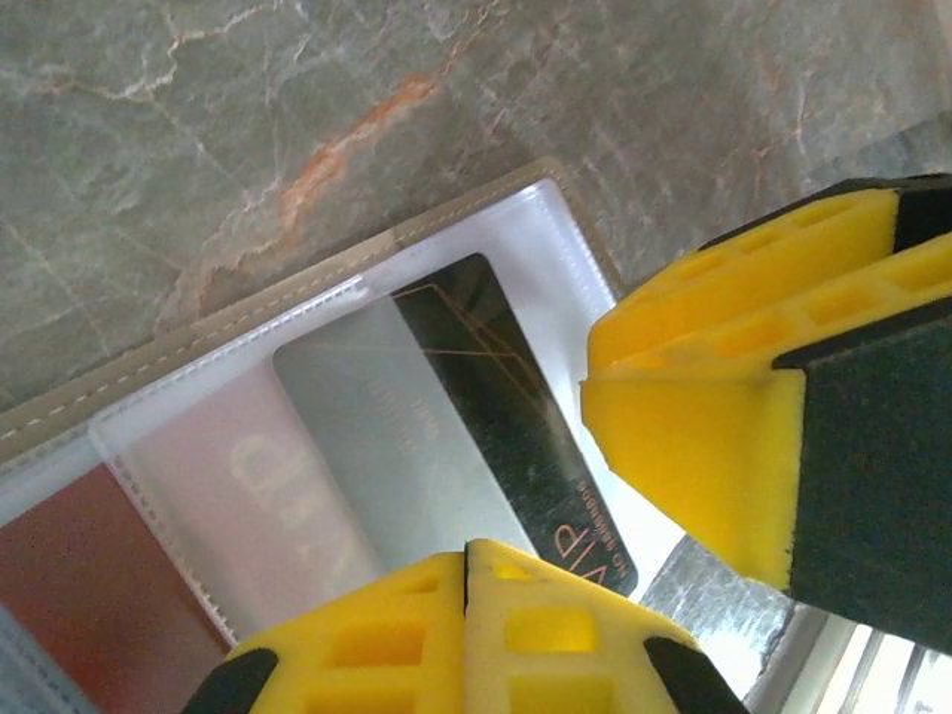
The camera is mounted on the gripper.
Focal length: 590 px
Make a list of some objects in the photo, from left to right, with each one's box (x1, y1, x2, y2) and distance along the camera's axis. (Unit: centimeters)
red card: [0, 466, 226, 714], 8.2 cm
clear plastic card holder: [91, 180, 683, 641], 9.5 cm
black plastic card: [274, 254, 638, 595], 11.9 cm

